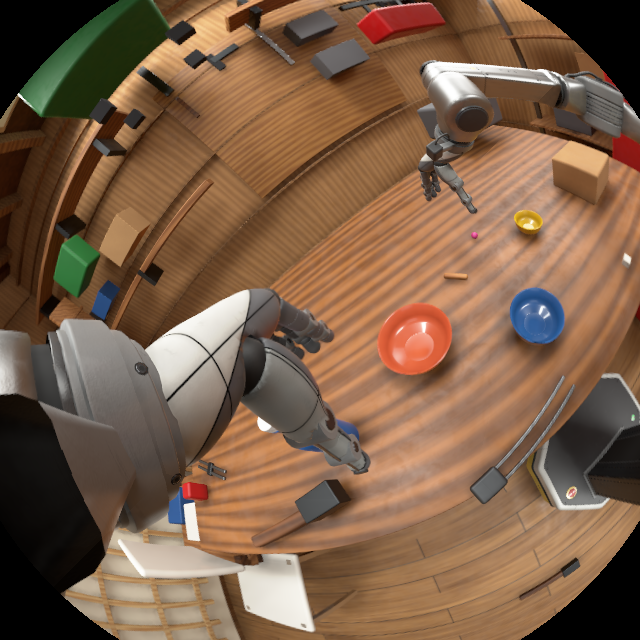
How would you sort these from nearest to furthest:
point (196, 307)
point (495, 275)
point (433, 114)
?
1. point (495, 275)
2. point (433, 114)
3. point (196, 307)

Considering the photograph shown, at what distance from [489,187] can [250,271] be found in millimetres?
1587

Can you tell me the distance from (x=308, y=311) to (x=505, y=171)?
880 millimetres

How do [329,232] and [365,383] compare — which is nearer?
[365,383]

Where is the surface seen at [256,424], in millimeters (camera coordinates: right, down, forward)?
(-186, 306, 602)

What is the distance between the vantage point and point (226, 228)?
4.587 feet

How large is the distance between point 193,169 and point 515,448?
1.81m

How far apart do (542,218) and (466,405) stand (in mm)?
526

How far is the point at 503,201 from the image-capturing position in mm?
448

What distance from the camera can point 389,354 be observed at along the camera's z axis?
0.45 meters

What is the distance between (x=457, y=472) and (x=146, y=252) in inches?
77.09

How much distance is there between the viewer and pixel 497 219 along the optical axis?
441mm

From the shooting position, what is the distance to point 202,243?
140.5 cm

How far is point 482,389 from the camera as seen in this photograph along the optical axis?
0.32 meters

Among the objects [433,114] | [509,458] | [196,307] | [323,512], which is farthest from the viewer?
[196,307]

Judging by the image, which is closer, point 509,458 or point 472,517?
point 509,458

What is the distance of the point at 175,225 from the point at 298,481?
3.991 ft

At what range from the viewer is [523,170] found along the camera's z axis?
430 mm

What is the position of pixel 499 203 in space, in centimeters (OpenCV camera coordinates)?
(52.3, -33.9, 45.5)

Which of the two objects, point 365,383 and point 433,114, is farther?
point 433,114

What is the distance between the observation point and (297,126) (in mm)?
1054

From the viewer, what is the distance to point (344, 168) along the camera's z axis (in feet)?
4.41

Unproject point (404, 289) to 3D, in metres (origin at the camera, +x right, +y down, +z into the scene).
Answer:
(0.210, -0.076, 0.536)
